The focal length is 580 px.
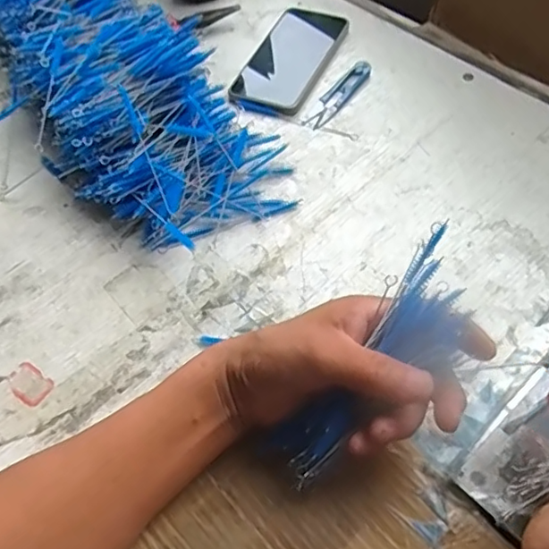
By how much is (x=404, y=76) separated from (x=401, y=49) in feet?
0.154

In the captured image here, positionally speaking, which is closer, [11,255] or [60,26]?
[11,255]

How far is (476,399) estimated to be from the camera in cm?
40.6

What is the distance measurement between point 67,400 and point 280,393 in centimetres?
17.4

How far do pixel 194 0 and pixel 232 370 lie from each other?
549mm

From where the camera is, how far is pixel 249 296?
18.49 inches

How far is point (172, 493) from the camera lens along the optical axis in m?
0.359

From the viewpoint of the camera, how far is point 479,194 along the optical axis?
1.696ft

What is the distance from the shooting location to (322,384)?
34.0 cm

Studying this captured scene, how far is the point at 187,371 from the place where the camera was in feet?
1.200

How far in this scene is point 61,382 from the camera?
1.436 ft

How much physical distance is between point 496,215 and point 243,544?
1.100ft

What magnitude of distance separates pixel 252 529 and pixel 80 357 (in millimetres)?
185

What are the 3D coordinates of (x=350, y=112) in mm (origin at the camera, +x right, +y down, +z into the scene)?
(78, -165, 591)

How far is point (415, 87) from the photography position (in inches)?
23.88

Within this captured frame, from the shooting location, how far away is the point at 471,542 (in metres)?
0.352

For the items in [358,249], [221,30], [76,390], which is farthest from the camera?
[221,30]

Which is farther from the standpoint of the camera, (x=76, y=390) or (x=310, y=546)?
(x=76, y=390)

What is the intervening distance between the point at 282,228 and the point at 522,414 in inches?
9.43

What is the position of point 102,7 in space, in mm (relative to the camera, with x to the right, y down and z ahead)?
(-182, -282, 613)

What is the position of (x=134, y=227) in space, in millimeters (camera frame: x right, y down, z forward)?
(-124, -42, 515)

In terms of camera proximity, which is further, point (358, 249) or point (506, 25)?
point (506, 25)

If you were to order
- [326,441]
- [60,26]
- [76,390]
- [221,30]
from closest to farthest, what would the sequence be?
[326,441] → [76,390] → [60,26] → [221,30]
